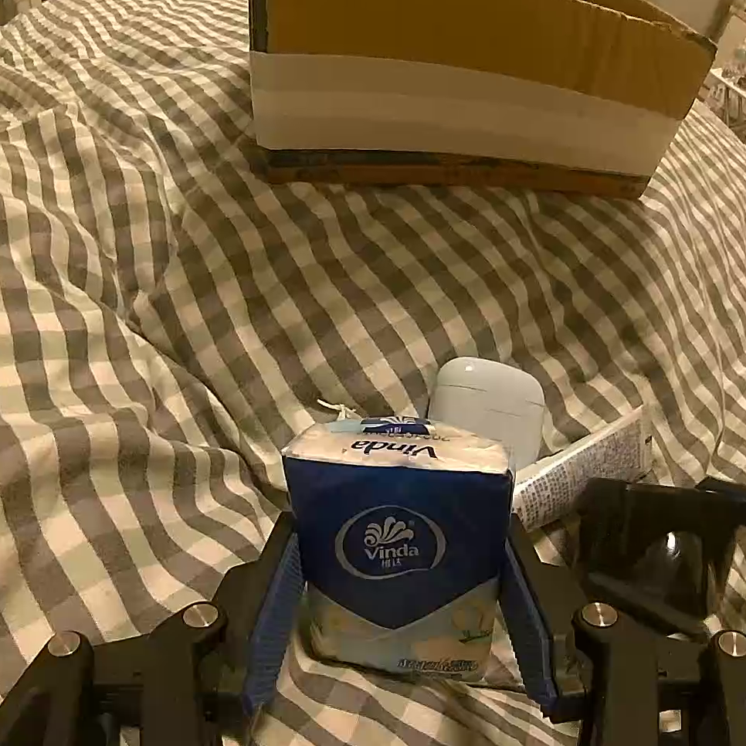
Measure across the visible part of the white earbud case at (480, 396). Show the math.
Physical size ≈ 4.9 cm
Endpoints: (438, 371), (542, 435)
Size in the image = √((542 - 438)² + (435 - 371)²) = 122 px
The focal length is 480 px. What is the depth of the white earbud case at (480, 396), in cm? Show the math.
Distance = focal length · physical size / size in the image = 480 · 4.9 / 122 = 19.3 cm
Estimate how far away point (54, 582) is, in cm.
7.9
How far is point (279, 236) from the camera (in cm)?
19.1
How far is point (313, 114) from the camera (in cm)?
17.4
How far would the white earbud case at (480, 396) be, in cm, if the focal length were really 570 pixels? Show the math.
Distance = focal length · physical size / size in the image = 570 · 4.9 / 122 = 22.9 cm
